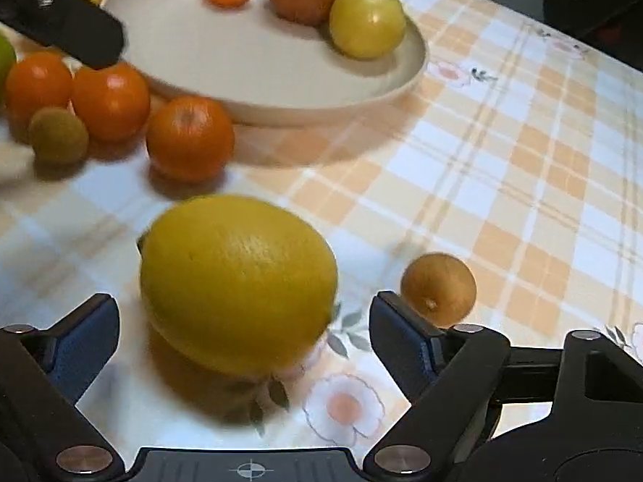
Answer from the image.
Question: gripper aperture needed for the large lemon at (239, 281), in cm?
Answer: Roughly 5.1 cm.

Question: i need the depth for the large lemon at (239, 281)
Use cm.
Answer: Roughly 12.7 cm.

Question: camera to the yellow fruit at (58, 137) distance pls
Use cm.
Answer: Roughly 22.6 cm.

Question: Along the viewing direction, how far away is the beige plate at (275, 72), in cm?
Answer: Roughly 30.8 cm.

